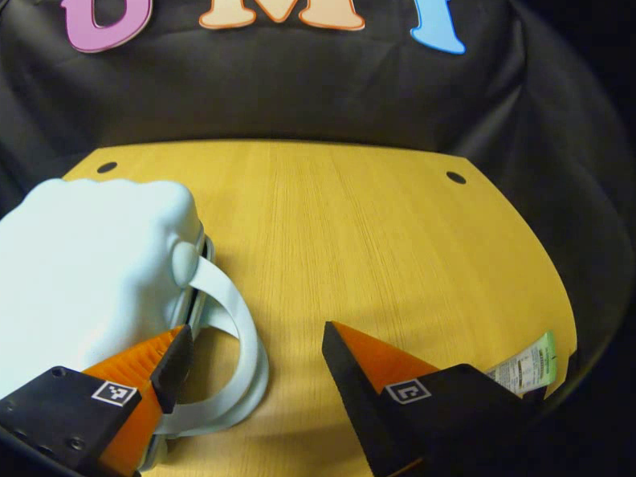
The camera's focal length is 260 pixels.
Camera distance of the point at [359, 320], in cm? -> 26.7 cm
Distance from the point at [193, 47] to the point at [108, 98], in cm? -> 26.0 cm
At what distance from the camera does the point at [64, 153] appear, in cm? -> 43.1 cm
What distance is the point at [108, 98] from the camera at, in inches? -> 14.2 in
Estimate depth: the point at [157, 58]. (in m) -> 0.324 m
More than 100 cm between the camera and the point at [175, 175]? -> No
